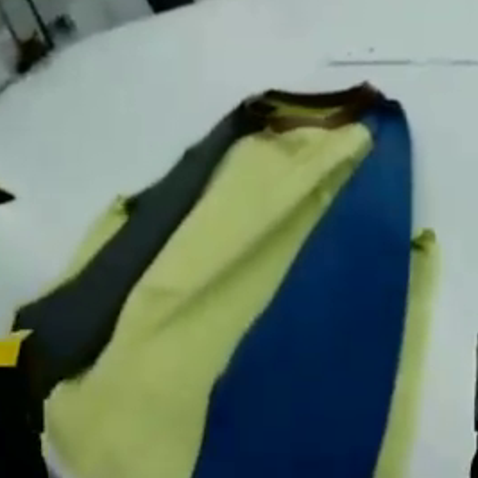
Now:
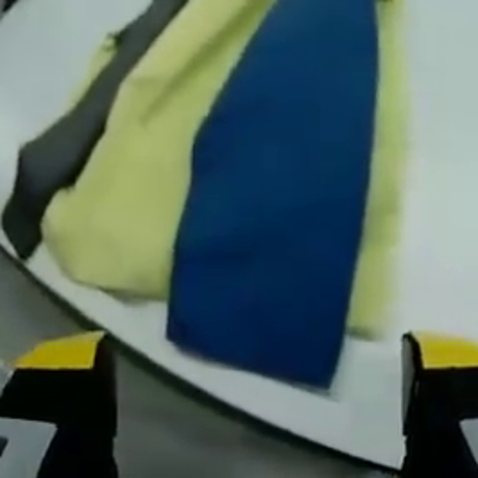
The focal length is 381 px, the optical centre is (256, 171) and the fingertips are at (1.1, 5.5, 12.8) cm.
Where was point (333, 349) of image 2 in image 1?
out of view
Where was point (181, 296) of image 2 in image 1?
out of view
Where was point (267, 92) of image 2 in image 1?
[289, 353]
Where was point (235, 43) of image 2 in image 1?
[259, 276]
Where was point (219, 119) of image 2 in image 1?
[237, 373]
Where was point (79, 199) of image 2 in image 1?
[84, 402]
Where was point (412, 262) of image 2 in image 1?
out of view
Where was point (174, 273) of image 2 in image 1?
out of view
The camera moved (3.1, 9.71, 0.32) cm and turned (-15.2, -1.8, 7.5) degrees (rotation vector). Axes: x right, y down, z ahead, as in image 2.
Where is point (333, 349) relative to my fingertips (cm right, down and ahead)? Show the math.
Same point in image 1: out of view, so can't triangulate
Depth by eye ~ 13.6 cm
Right of the camera ~ 3.0 cm
Down from the camera ~ 7.0 cm
From the fingertips = (right, down, depth) - fingertips = (3.0, 7.0, 13.6) - (1.1, 5.5, 12.8) = (1.9, 1.5, 0.8) cm
Between the fingers? maybe
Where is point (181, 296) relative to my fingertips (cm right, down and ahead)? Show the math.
Same point in image 1: out of view, so can't triangulate
Depth by eye ~ 17.6 cm
Right of the camera ~ -3.7 cm
Down from the camera ~ 6.1 cm
From the fingertips = (right, down, depth) - fingertips = (-3.7, 6.1, 17.6) - (1.1, 5.5, 12.8) = (-4.8, 0.6, 4.8) cm
Between the fingers? no
